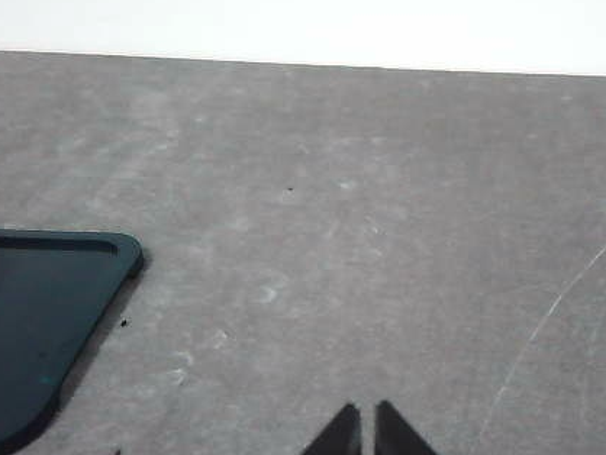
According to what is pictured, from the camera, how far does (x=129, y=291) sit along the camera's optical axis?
0.357m

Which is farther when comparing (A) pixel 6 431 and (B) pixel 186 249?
(B) pixel 186 249

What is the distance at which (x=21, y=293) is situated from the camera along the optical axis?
35.3 centimetres

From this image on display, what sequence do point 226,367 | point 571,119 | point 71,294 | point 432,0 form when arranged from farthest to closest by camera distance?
point 432,0, point 571,119, point 71,294, point 226,367

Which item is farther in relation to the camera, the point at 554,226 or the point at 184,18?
the point at 184,18

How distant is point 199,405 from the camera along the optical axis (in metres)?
0.283

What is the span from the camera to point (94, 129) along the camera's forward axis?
555 millimetres

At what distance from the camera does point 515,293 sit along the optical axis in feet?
1.131

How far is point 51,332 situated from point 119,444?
0.271ft

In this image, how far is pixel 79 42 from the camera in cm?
73.2

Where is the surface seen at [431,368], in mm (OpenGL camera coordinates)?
(59, -66, -296)

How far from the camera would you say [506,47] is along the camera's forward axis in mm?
665

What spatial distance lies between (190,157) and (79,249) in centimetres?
14.2

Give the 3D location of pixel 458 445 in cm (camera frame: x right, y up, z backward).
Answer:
(6.3, -8.9, -25.6)

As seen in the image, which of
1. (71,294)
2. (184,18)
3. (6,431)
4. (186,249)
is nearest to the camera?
(6,431)

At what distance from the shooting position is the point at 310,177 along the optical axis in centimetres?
47.4

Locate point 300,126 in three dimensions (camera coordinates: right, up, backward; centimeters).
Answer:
(-0.1, 8.4, -55.7)

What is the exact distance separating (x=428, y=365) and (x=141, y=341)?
0.453 feet

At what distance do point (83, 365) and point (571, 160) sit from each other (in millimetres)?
376

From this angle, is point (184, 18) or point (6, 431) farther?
point (184, 18)

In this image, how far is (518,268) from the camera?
36.6 centimetres

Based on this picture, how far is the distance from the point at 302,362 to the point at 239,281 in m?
0.076

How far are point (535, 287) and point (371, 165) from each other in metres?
0.178
